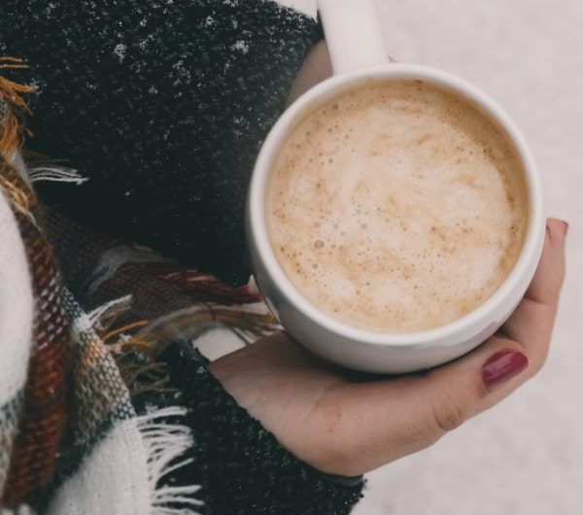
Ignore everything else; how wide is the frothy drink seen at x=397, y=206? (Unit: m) 0.084 m
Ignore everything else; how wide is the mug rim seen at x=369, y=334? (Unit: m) 0.092 m
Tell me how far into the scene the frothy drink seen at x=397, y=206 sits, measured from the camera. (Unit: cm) About 36.2 cm.
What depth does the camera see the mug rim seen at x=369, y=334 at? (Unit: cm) About 33.5 cm from the camera.
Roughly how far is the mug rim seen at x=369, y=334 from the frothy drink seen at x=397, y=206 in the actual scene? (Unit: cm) It comes to 4.9 cm.
